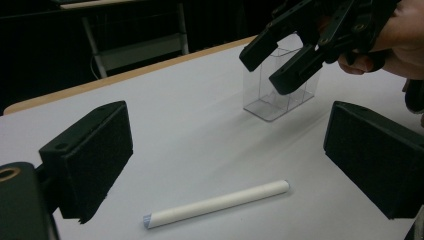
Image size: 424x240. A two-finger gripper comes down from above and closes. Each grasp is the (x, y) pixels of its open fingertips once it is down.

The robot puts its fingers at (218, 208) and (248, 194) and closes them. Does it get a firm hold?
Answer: No

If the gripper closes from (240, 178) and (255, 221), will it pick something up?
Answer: Yes

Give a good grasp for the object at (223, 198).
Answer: [[211, 184], [227, 231]]

